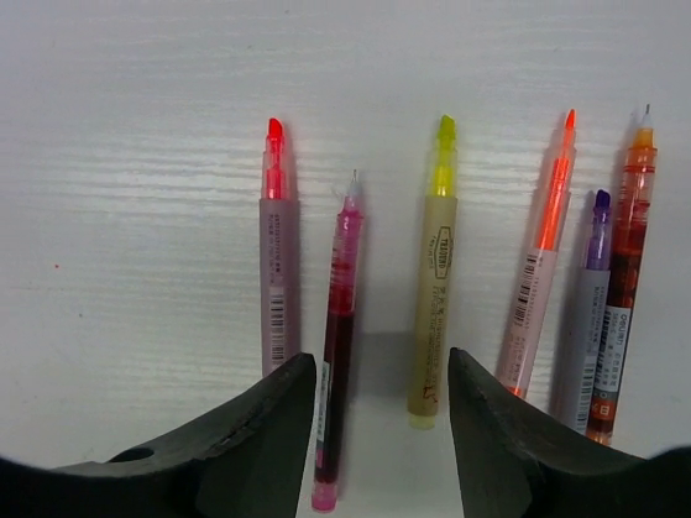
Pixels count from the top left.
[request] Left/right offset of the orange pen at pixel 521,345 with respect to the end effector? Give it in centimeters. Round it. Return JSON. Positive means right.
[reply] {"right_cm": 5}
[request] How far does the TCP still need to travel forward to reach the level of the orange pen at pixel 521,345? Give it in centimeters. Round it. Return JSON.
[reply] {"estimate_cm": 2}
[request] What's the spacing between the jaw tips and the yellow highlighter at pixel 440,198? Give it in centimeters. Round it. Return JSON.
[reply] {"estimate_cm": 6}
